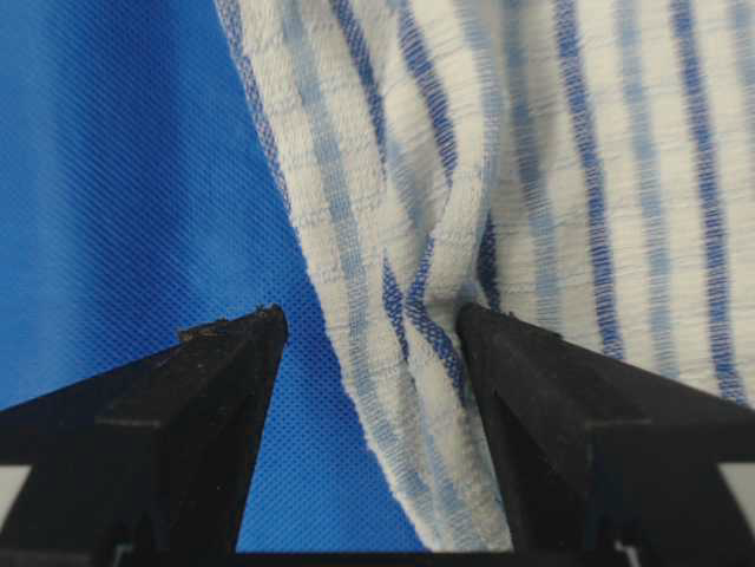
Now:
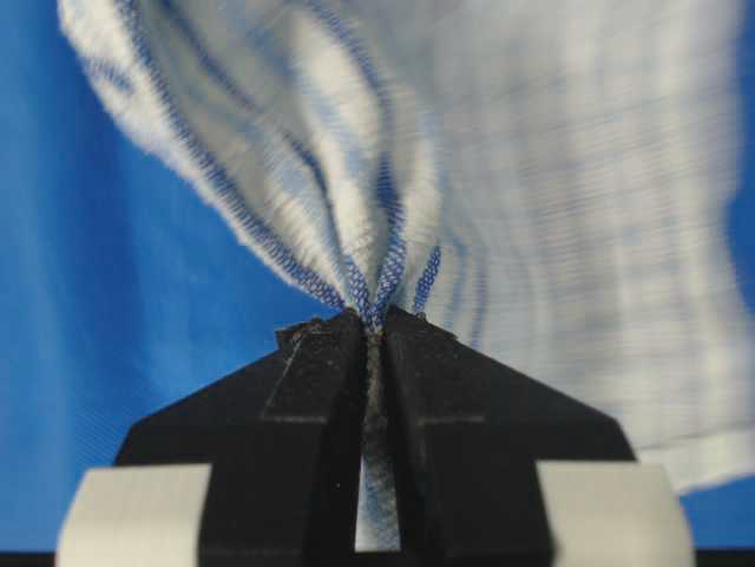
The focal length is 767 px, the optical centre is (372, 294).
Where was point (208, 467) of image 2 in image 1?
on the gripper
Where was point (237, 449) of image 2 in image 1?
on the gripper
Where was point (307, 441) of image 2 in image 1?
on the gripper
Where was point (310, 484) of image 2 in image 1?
on the gripper
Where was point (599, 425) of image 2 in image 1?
on the gripper
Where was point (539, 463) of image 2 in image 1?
on the gripper
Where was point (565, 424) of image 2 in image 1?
on the gripper
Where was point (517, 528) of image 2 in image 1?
on the gripper
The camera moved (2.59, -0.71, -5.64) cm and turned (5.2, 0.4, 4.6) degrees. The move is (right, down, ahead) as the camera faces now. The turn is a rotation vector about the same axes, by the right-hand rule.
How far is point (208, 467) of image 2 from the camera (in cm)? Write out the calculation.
Same point in image 1: it moves with the camera, so can't triangulate
Depth ≈ 7.8 cm
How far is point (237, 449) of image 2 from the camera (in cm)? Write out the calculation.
Same point in image 1: it moves with the camera, so can't triangulate
Depth ≈ 8.0 cm
